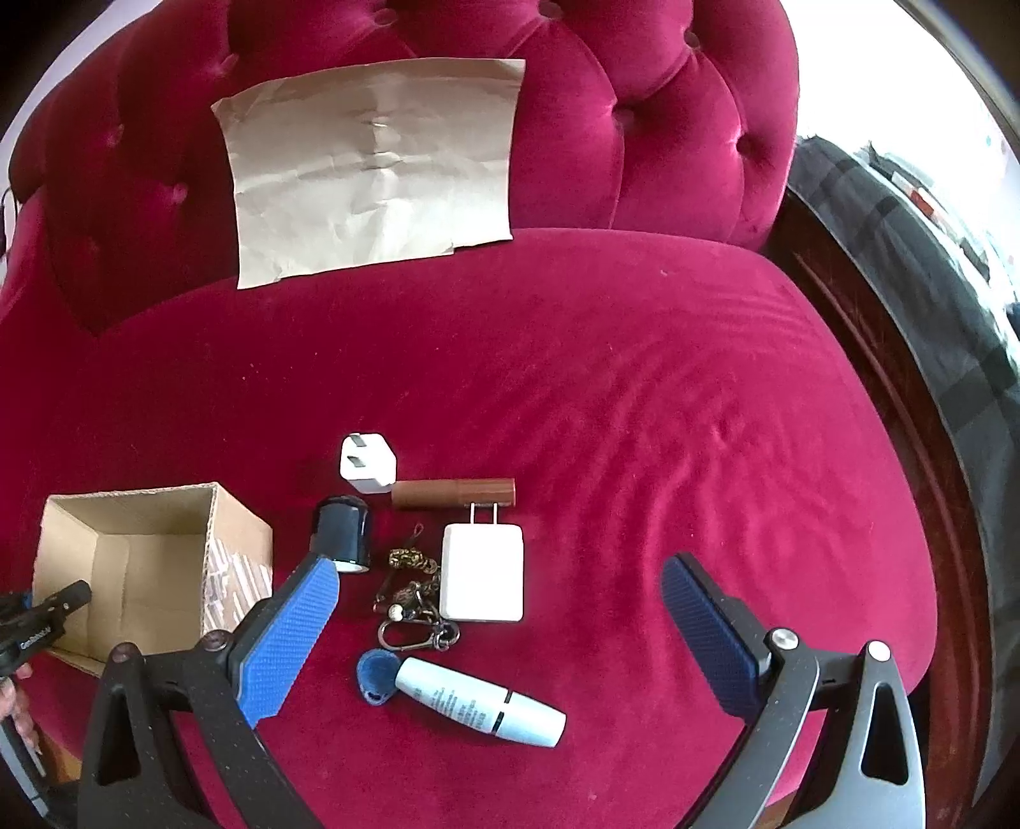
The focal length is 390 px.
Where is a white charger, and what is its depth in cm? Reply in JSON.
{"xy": [483, 557], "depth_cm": 19.2}
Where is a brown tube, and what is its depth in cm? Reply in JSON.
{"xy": [462, 490], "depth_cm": 22.0}
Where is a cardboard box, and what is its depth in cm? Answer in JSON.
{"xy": [189, 553], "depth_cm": 19.4}
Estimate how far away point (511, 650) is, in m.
0.19
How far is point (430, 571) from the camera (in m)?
0.21
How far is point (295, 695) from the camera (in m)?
0.17
